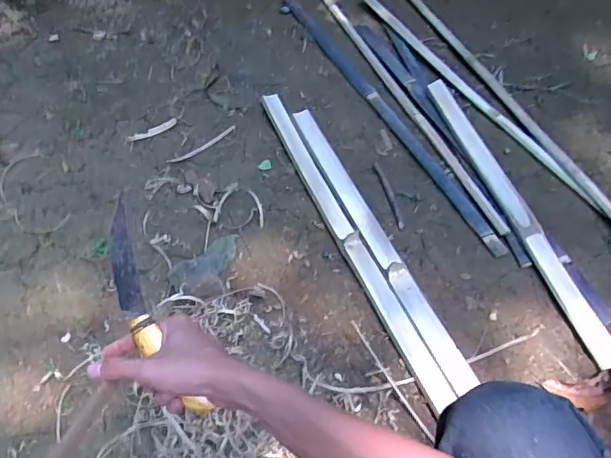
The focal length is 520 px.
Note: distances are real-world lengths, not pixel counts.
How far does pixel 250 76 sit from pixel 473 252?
645 millimetres

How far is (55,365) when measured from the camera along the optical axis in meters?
0.82

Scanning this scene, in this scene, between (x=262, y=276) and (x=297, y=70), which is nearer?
(x=262, y=276)

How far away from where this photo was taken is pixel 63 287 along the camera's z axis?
89.8 centimetres

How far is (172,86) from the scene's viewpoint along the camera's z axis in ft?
3.89

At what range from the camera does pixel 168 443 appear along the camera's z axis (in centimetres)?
71.6

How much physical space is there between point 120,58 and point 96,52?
68mm

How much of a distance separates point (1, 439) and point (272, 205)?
0.59 meters

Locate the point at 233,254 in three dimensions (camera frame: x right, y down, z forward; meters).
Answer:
(-0.131, 0.047, 0.941)

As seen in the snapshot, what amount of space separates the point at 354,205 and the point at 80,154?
58.2cm

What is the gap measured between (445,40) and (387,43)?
145mm

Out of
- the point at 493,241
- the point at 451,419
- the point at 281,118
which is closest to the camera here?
the point at 451,419

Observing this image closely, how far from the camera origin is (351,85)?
3.958ft

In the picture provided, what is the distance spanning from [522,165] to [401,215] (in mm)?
280

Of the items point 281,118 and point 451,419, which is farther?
point 281,118

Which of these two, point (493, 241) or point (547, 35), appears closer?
point (493, 241)

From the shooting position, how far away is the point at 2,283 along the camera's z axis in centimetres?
89.7

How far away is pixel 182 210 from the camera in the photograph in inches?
39.08

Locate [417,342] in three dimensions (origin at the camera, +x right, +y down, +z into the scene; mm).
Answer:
(180, 183, 840)

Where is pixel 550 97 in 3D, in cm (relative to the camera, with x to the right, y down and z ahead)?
(54.6, -29.3, 117.7)

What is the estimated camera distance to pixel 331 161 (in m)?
1.04

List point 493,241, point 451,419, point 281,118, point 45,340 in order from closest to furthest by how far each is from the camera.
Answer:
point 451,419
point 45,340
point 493,241
point 281,118

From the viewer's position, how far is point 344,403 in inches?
30.36
